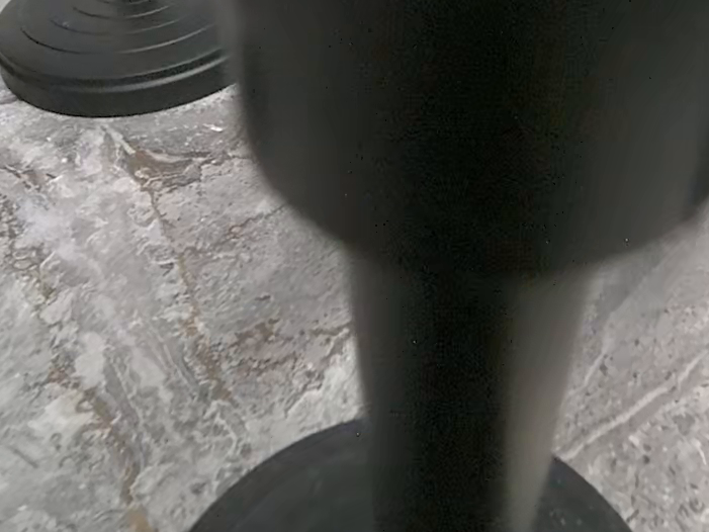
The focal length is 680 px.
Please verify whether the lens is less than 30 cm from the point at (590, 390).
Yep

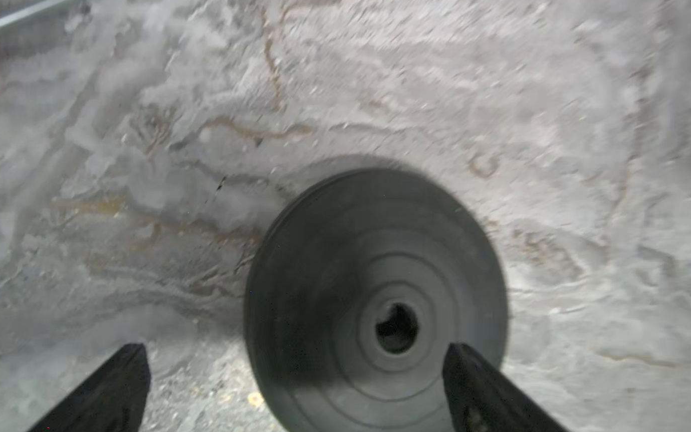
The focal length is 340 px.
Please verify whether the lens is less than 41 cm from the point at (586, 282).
Yep

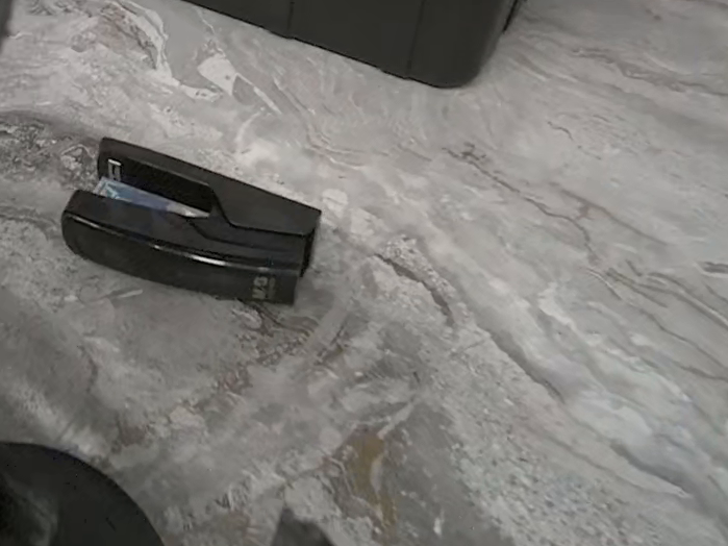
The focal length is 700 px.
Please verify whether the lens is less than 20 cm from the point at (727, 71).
Nope

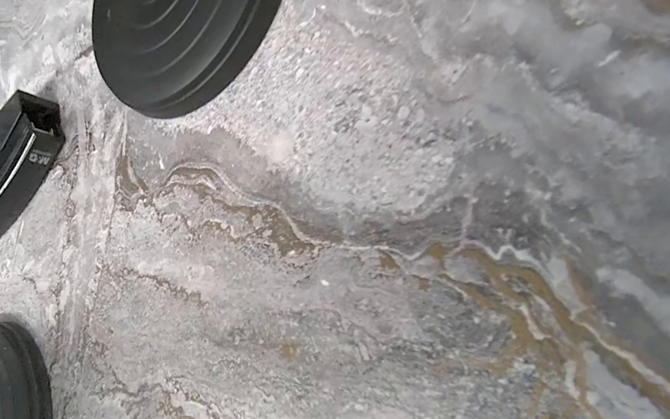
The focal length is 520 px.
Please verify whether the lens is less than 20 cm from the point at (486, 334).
Yep

